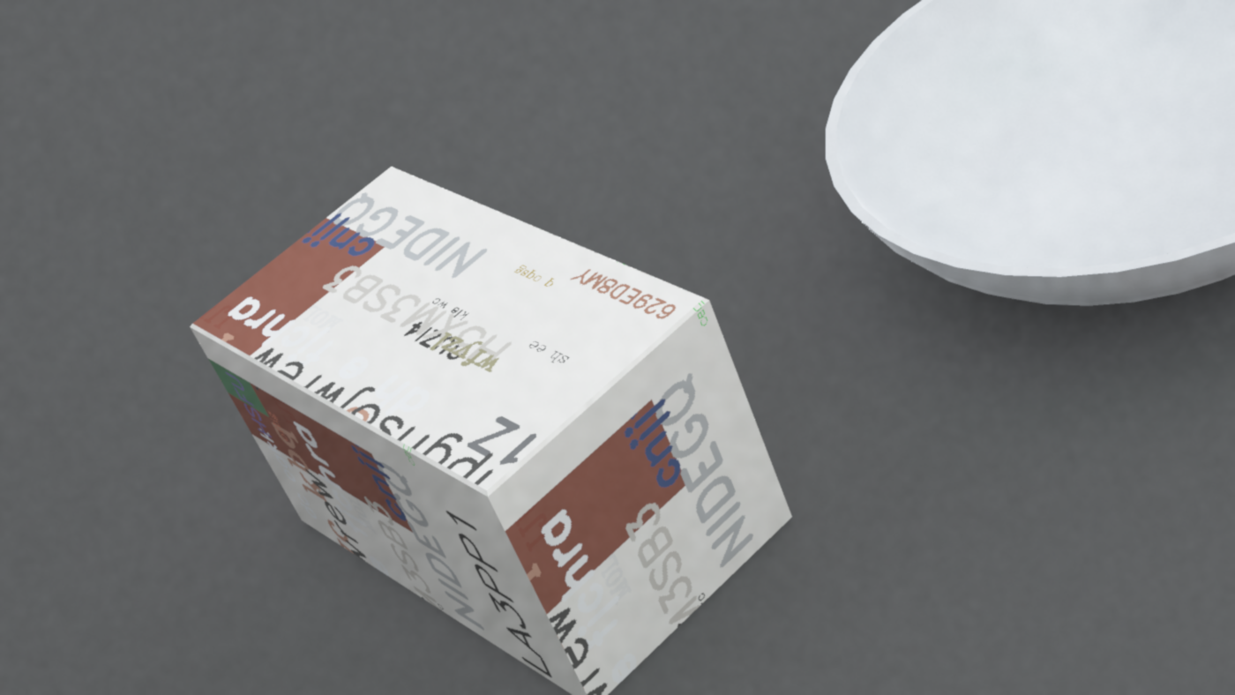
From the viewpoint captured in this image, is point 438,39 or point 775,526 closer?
point 775,526

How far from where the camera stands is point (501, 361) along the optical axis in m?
0.506

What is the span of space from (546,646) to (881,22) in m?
0.273

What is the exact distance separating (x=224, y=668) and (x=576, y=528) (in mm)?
126

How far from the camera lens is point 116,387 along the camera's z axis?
26.79 inches

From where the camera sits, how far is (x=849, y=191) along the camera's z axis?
0.572 m

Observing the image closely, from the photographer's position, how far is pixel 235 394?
569 millimetres

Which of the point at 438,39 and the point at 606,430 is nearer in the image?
the point at 606,430

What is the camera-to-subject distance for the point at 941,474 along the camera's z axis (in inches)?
21.19

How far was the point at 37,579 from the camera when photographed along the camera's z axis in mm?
621

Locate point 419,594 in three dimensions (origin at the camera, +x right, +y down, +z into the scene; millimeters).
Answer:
(-50, 63, 563)

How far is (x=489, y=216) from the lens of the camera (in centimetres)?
55.2

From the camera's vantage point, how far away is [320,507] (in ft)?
1.899

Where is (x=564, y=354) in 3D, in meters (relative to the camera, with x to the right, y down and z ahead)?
(-0.012, 0.002, 0.500)

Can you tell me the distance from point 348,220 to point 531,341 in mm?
86

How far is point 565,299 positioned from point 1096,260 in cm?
14.8

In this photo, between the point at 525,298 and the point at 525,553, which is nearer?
the point at 525,553
